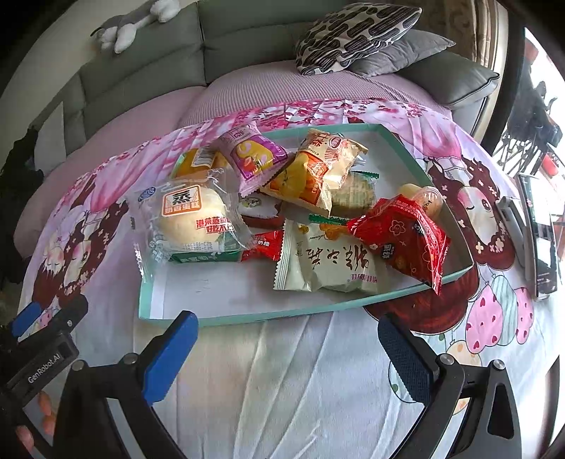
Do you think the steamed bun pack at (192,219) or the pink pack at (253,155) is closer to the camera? steamed bun pack
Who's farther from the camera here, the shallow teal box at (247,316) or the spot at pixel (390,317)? shallow teal box at (247,316)
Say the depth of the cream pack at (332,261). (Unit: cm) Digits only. 16.3
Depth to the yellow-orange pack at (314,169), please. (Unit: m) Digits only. 0.164
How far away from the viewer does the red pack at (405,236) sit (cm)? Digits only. 14.2
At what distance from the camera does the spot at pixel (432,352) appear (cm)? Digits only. 6.5
